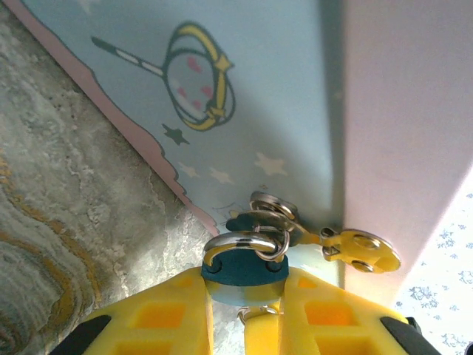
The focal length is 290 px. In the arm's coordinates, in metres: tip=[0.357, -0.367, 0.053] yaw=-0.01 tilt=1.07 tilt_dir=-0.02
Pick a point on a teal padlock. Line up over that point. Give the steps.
Teal padlock: pixel (244, 268)
Going straight down, the gripper lands at: (163, 252)
Error right in the picture ≈ -0.004 m
Error up in the picture ≈ 0.013 m (measured parallel to the ground, though from here the point appears below the landing spot)
Picture right, in the arm's axes = (cos(yaw), sin(yaw)) = (cos(-0.01), sin(-0.01)) = (1.000, -0.010)
Picture up, in the arm's axes = (-sin(yaw), cos(yaw)) = (0.010, 1.000)
Move = error right · picture right + error up · picture up = -0.004 · (1.000, -0.010) + 0.013 · (0.010, 1.000) = (-0.004, 0.013) m
Goal = tip + move = (0.357, -0.367) + (-0.004, 0.013) = (0.353, -0.354) m
Length of the move = √((-0.004)² + 0.013²) = 0.014 m
Lined up before moving (within 0.02 m)? 0.014 < 0.02, so yes
